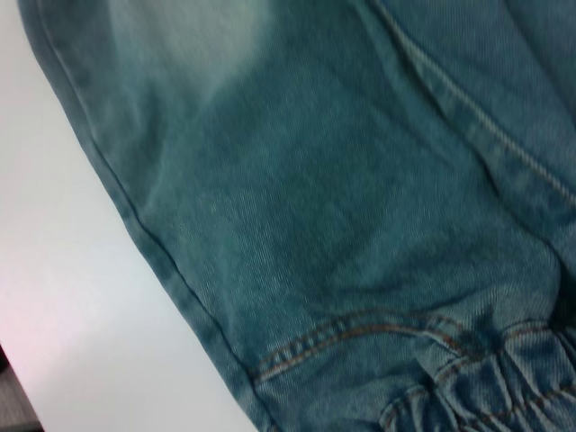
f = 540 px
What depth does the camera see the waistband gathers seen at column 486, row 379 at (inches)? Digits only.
9.0
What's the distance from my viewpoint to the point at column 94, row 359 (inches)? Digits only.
11.7
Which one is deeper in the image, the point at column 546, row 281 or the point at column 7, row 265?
point at column 7, row 265
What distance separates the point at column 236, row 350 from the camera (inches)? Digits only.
10.6
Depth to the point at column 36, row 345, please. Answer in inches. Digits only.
12.3
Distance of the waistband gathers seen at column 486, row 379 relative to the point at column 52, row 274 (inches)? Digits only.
9.5
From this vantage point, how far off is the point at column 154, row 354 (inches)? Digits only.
11.3
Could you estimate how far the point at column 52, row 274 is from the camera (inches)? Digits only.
12.6
